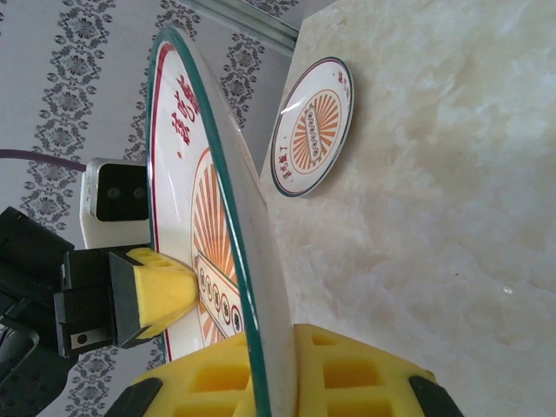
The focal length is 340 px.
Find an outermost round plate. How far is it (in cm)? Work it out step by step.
Position in the image: (311, 128)
Opposite edges: (285, 194), (338, 59)
Size in the image = sqrt((338 - 285)^2 + (194 - 59)^2) = 145 px
Real size ≈ 20.0 cm
Distance from the camera = focal length * real size / size in the image = 340 * 20.0 / 145 = 46.9 cm
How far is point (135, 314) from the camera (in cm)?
19.3
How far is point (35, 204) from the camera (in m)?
0.567
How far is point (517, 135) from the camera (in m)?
0.249
